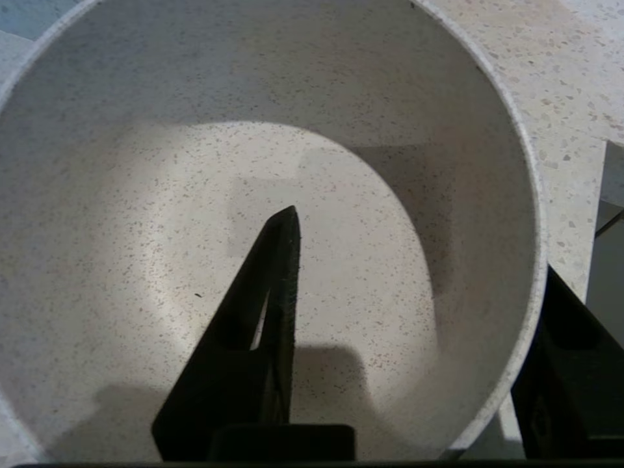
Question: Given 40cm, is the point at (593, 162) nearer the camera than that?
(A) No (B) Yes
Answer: (B) Yes

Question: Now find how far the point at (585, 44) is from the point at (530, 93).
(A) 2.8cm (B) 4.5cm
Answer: (B) 4.5cm

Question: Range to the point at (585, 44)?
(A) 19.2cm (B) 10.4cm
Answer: (A) 19.2cm

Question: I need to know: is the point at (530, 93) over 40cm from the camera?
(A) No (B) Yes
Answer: (A) No

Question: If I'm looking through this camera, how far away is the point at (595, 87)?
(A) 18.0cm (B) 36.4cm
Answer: (A) 18.0cm

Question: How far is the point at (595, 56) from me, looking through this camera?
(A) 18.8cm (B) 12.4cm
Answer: (A) 18.8cm

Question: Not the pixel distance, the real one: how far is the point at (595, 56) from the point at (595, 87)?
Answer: 2.0cm

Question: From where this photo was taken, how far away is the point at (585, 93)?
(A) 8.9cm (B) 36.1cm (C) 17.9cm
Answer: (C) 17.9cm

